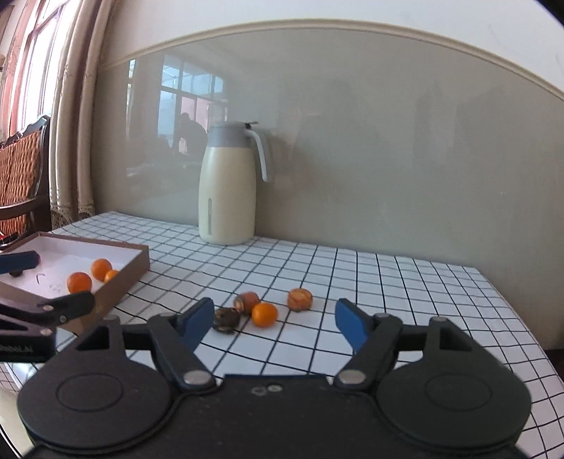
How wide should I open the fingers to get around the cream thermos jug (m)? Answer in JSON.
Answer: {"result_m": 0.127}
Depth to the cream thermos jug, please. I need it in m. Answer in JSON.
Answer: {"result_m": 0.533}
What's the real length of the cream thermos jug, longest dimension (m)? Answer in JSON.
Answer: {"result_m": 0.268}
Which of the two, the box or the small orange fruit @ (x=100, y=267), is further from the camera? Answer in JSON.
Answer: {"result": "box"}
